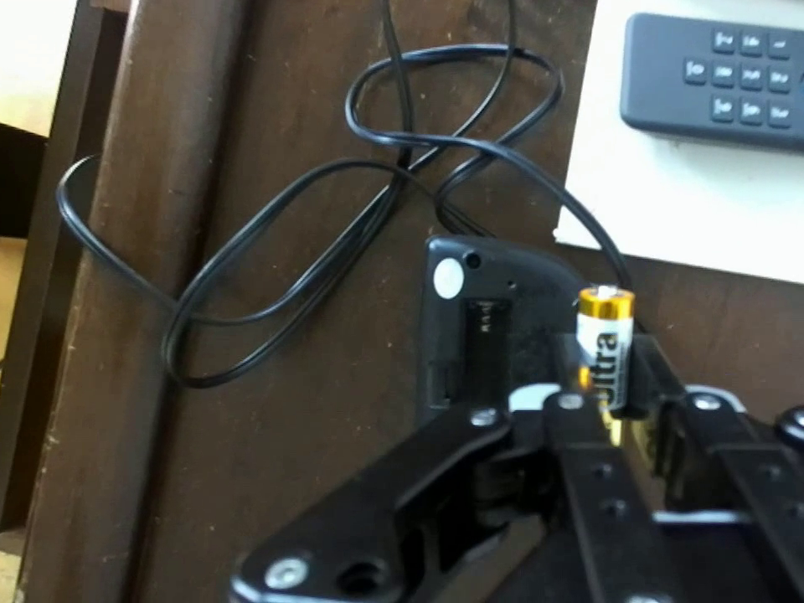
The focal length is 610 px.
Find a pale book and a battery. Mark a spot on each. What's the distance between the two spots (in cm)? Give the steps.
Pale book: pixel (785, 217), depth ≈ 23.6 cm
Battery: pixel (605, 339), depth ≈ 15.5 cm
Offset across the image ≈ 9.5 cm
Depth offset = 23.6 - 15.5 = 8.1 cm
Distance = √(offset across the image² + depth offset²) = √(9.5² + 8.1²) = 12.5 cm
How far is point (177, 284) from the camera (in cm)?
24.7
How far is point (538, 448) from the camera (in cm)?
12.1
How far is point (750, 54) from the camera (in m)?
0.209
